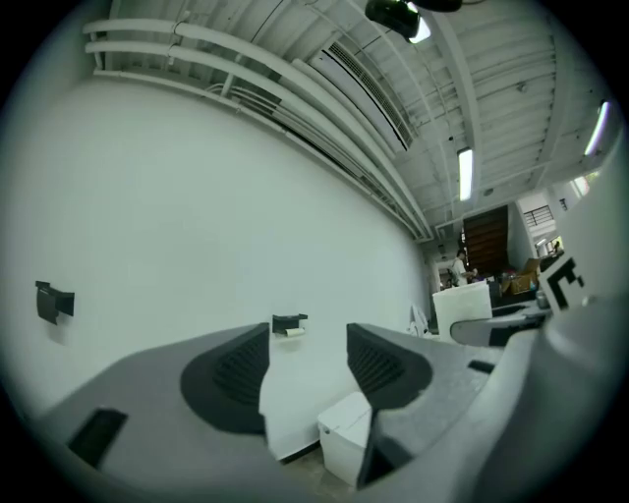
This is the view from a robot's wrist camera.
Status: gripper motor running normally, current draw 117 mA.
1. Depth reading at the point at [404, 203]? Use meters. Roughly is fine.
Approx. 2.1 m.
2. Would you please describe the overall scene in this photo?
This is a wide-angle view inside a large room with a white wall and a high white ceiling crossed by pipes and beams. Two gripper fingers with dark ribbed pads reach in from the bottom, pointing toward a small dark bracket on the wall. A cluttered area with boxes and a person is visible in the distance on the right.
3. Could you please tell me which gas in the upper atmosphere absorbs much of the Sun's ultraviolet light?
Ozone absorbs much of the Sun's ultraviolet light.
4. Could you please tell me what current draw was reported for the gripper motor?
The reported current draw was 117 mA.
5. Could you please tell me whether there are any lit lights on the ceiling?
Yes, there are bright lights on the ceiling.
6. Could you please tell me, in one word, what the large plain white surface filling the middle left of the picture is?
Wall
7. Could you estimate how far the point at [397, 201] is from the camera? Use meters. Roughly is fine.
Approx. 2.0 m.
